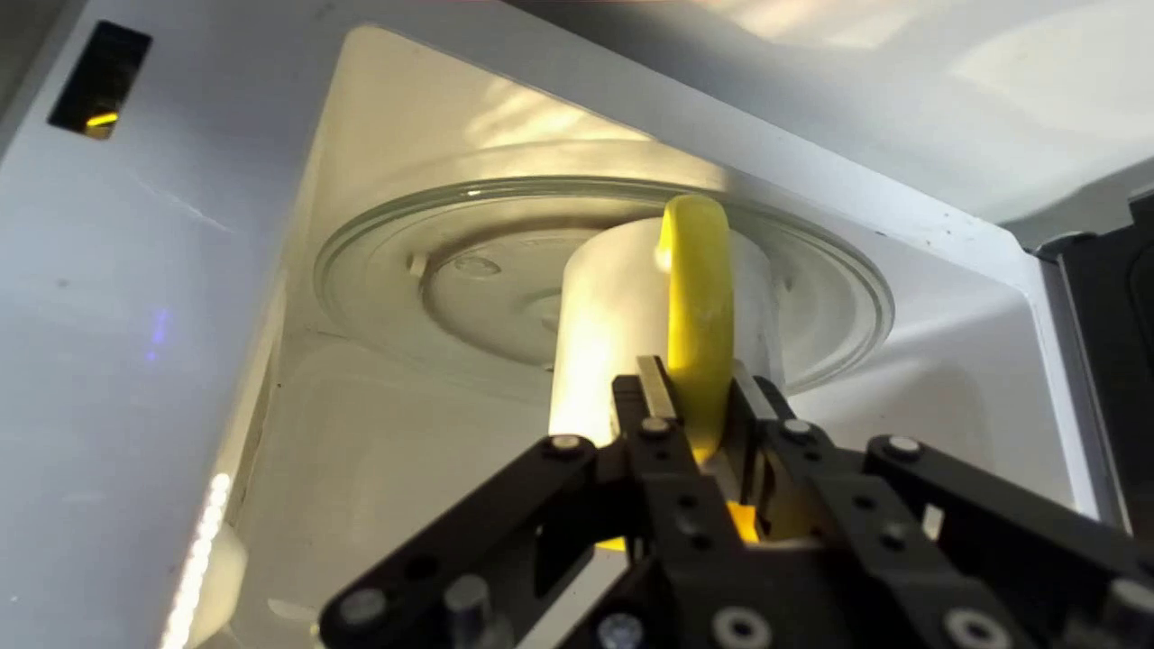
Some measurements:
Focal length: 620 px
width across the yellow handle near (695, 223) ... 0.016 m.
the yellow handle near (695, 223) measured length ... 0.072 m.
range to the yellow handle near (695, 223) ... 0.168 m.
